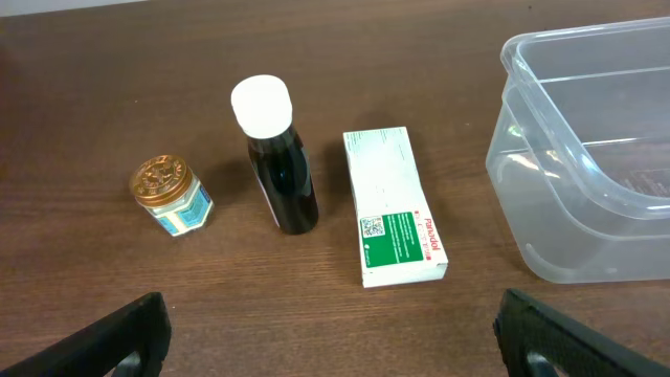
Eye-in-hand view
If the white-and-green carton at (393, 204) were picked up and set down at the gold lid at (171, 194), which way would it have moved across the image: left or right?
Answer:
left
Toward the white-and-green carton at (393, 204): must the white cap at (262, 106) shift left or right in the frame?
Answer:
right
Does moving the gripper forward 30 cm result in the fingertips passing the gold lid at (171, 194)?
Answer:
yes
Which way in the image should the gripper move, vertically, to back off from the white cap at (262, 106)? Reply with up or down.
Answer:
down
